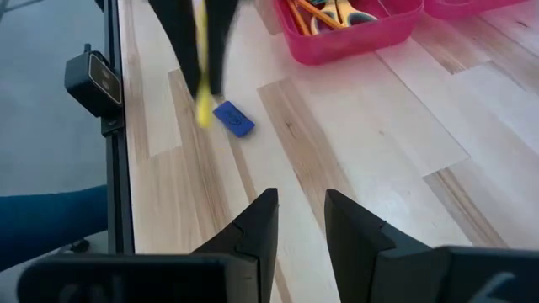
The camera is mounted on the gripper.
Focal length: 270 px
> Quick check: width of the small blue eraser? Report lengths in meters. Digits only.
0.021
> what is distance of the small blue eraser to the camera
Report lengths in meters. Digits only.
0.260
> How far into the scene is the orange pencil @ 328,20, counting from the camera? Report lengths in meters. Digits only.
0.295
